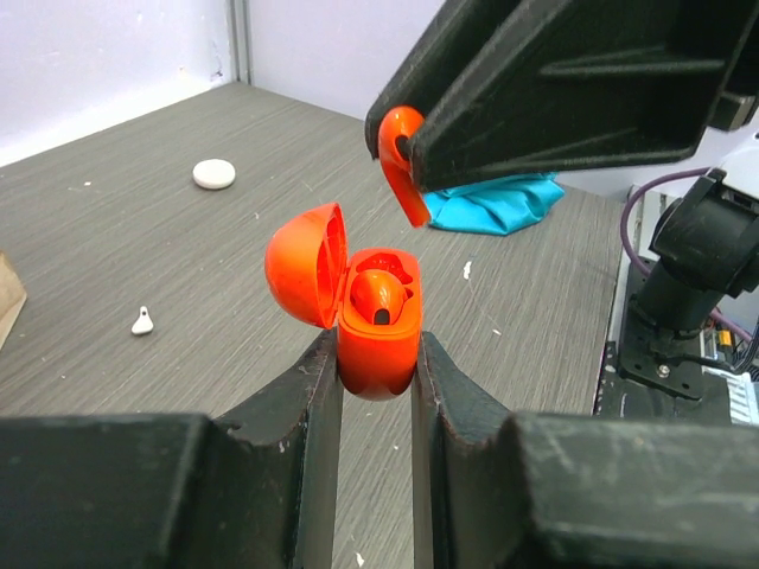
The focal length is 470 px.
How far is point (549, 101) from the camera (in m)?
0.11
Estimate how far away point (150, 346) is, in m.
0.38
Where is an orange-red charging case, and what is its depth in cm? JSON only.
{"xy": [370, 293], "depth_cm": 10.8}
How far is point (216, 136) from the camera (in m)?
0.68
